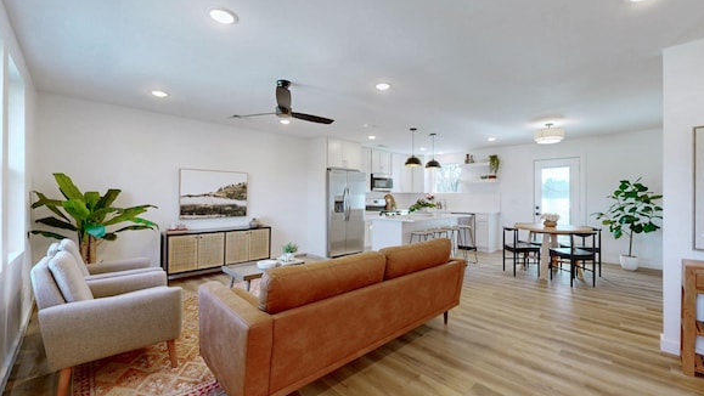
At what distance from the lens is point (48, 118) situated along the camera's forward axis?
4.05 meters

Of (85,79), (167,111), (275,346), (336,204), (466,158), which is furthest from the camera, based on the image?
(466,158)

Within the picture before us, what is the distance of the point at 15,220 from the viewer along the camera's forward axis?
2.96 metres

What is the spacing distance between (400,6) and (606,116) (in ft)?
13.8

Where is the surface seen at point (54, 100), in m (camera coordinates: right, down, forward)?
(-3.76, -1.24, 4.07)

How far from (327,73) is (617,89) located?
3.24 m

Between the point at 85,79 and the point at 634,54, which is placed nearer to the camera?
the point at 634,54

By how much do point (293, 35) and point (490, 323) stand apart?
10.7 feet

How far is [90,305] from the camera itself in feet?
6.83

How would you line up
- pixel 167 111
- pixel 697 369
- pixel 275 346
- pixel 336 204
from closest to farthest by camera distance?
1. pixel 275 346
2. pixel 697 369
3. pixel 167 111
4. pixel 336 204

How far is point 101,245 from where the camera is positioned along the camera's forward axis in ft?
14.5

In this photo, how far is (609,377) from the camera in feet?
7.11

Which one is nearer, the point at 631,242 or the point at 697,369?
the point at 697,369

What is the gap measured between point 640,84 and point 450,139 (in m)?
3.30

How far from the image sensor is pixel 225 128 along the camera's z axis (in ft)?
18.0

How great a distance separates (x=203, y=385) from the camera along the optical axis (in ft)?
7.20

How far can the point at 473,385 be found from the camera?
6.92 feet

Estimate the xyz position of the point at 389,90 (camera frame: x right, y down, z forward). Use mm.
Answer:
(443, -1238, 3503)

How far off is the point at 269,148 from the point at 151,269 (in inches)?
131

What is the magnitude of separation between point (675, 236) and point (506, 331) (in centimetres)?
160

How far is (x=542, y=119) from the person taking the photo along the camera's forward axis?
460 centimetres

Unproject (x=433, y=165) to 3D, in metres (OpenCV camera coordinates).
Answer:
(1.62, -0.64, 5.98)

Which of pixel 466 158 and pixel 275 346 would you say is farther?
pixel 466 158
